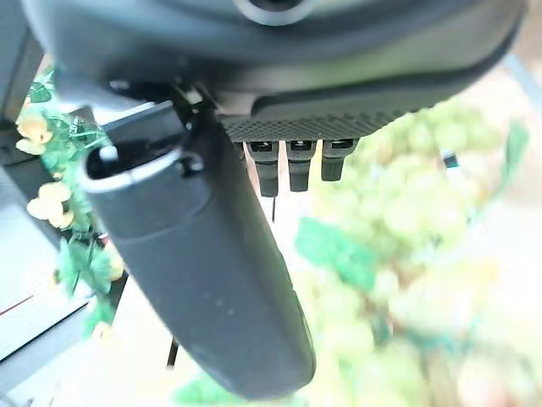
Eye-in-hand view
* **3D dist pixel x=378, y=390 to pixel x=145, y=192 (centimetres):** 16.3
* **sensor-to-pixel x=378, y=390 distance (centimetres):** 14.0
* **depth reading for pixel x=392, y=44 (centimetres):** 4.6
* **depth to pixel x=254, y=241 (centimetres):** 6.2
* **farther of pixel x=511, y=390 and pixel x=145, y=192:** pixel x=511, y=390
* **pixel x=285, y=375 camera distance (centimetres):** 8.6
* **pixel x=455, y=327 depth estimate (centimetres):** 16.6
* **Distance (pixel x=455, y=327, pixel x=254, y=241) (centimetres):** 17.9
